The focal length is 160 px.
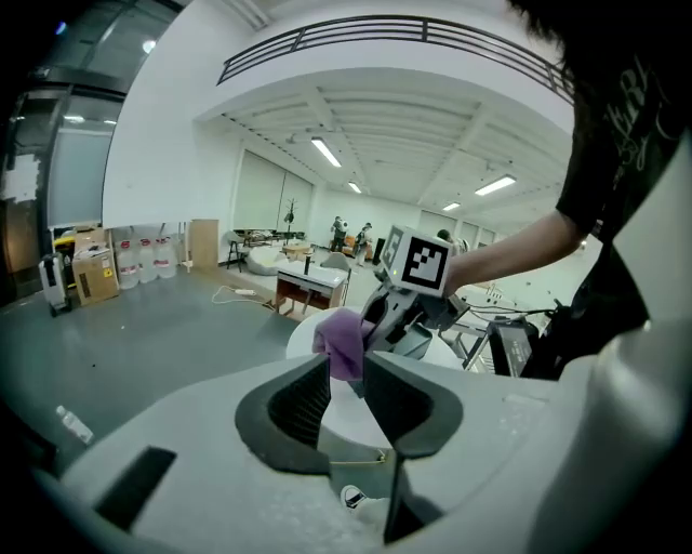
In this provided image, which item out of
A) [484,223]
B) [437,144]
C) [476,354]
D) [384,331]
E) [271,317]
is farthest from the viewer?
[484,223]

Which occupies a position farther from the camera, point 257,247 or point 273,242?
point 273,242

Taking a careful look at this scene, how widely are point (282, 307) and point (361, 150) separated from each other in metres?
3.342

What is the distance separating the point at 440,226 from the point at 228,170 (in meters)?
5.737

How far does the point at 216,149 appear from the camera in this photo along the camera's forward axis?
2056mm

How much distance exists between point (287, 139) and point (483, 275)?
3.336m

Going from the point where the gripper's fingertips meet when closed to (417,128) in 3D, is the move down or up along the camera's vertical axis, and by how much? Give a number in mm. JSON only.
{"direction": "up", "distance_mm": 2139}

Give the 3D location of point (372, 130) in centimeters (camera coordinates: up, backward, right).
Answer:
(232.0, -214.2, 43.9)

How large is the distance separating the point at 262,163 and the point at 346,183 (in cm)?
256.5

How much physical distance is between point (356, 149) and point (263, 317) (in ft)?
11.505

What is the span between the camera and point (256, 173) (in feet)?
10.637

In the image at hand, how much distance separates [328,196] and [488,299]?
17.438ft

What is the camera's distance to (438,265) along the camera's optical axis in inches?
6.90

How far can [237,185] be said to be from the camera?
9.163 ft

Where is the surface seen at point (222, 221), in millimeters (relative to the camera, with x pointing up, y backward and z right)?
(1028, -2734, -2469)

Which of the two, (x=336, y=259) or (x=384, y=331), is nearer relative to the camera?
(x=384, y=331)

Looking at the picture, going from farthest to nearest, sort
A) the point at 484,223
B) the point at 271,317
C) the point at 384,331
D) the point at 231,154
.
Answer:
the point at 484,223
the point at 231,154
the point at 271,317
the point at 384,331

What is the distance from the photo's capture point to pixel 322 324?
212mm

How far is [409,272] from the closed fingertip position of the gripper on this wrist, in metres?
0.105

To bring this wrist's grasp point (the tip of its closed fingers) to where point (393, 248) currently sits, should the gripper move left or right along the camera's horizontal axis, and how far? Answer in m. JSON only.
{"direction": "right", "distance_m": 0.052}

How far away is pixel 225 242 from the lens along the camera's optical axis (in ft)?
9.669

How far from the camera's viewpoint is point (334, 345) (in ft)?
0.662

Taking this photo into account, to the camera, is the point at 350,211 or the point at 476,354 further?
the point at 350,211

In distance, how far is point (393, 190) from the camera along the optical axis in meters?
4.568

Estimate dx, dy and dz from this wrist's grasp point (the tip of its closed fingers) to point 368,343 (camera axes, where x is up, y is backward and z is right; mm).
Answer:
(-45, -104, 23)

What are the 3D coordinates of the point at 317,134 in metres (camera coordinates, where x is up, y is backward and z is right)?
(2.531, -2.444, -0.516)

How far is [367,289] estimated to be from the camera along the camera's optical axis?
3503 millimetres
